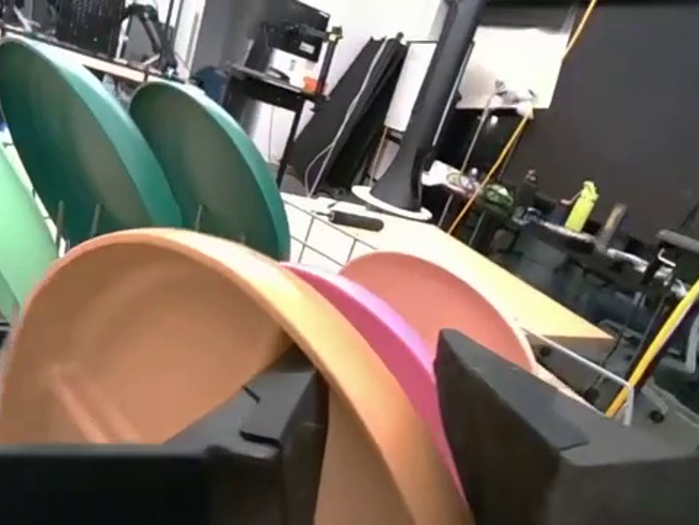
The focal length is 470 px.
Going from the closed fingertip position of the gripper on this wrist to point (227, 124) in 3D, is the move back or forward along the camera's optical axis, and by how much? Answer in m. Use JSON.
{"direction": "forward", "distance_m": 0.298}

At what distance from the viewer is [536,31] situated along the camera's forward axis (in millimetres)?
3884

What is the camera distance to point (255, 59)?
313.6 centimetres

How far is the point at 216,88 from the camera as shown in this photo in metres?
3.092

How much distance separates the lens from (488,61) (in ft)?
13.858

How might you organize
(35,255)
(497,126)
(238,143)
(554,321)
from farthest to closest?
(497,126) > (554,321) > (238,143) > (35,255)

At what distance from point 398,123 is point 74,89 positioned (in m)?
4.658

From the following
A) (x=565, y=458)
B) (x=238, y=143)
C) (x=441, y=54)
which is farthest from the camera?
(x=441, y=54)

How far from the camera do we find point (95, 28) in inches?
107.71

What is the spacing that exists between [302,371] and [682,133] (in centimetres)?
363.0

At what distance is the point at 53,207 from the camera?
450 millimetres

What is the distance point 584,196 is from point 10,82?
2.515 m

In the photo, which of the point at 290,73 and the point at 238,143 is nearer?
the point at 238,143

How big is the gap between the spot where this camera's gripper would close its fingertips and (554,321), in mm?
1121

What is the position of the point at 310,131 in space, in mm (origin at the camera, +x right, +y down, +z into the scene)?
(-344, -1139, 4126)

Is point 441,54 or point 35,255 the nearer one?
point 35,255

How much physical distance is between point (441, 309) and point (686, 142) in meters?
3.369

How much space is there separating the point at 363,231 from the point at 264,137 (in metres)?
2.798

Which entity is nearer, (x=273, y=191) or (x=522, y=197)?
(x=273, y=191)

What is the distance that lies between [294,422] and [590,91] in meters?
3.920

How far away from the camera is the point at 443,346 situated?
3.83 inches

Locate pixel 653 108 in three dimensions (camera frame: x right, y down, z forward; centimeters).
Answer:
(194.6, -98.6, 308.9)

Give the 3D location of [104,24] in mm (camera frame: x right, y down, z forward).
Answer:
(-1479, -1432, 2763)

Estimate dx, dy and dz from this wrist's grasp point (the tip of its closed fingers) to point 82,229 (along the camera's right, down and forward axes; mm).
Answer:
(-274, -53, 350)

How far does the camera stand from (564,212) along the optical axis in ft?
8.341

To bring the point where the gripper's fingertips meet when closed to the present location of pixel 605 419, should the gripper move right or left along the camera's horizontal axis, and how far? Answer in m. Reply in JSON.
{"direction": "right", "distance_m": 0.029}

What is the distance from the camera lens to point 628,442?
58 mm
